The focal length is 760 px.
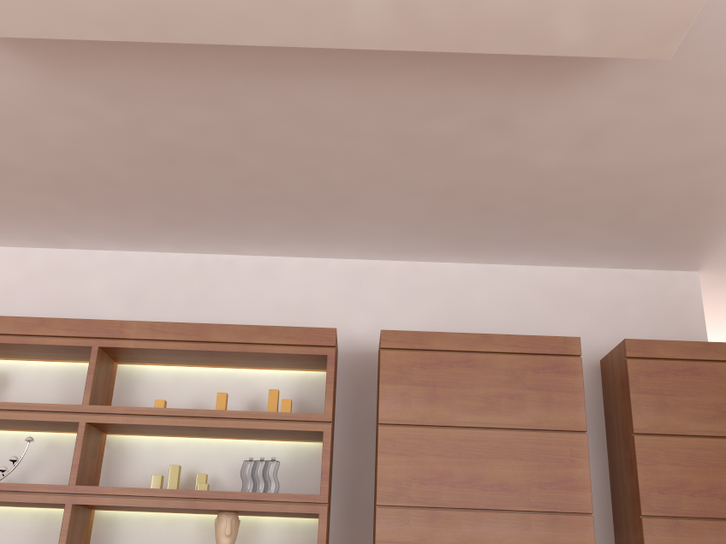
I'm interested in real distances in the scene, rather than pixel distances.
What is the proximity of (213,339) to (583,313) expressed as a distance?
72.8 inches

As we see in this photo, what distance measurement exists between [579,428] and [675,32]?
178cm

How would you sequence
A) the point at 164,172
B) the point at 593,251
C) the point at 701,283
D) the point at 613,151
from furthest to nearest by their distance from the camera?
the point at 701,283 → the point at 593,251 → the point at 164,172 → the point at 613,151

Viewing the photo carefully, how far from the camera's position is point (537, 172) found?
3.07 meters

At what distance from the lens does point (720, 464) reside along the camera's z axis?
3.22 metres

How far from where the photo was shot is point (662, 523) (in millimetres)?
3124

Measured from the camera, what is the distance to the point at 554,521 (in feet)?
10.2

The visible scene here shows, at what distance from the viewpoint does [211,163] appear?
309cm

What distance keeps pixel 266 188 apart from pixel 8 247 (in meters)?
1.61

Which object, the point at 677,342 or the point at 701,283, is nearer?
the point at 677,342

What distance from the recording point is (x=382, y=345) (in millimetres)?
3397

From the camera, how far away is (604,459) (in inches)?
141

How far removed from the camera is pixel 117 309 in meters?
3.83

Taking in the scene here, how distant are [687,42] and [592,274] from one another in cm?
178

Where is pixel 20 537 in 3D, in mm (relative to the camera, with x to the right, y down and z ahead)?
(-1524, 1184, 3351)

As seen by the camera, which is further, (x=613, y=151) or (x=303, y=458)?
(x=303, y=458)

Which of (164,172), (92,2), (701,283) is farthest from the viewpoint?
(701,283)

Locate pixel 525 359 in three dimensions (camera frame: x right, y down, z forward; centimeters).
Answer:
(72, 39, 338)

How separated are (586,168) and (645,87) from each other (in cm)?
54

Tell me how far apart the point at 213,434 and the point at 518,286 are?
169 cm

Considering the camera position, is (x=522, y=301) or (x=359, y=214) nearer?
(x=359, y=214)

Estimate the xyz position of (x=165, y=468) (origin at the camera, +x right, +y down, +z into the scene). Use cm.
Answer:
(-91, 90, 347)

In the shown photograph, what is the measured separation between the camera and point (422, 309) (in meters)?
3.86
